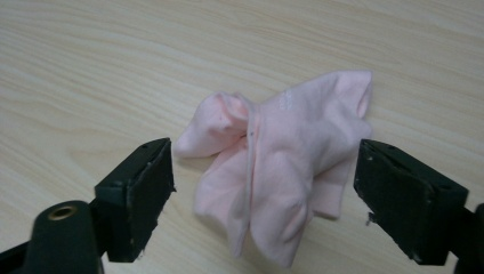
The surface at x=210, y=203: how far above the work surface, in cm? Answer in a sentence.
Its height is 1.7cm.

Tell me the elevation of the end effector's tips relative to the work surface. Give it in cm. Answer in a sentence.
The tips are 7.3cm up.

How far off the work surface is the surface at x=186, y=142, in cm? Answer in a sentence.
It's 2.0cm up.

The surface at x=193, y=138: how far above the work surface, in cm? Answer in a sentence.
Its height is 2.4cm.

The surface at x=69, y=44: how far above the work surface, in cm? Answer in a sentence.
It's 0.0cm up.

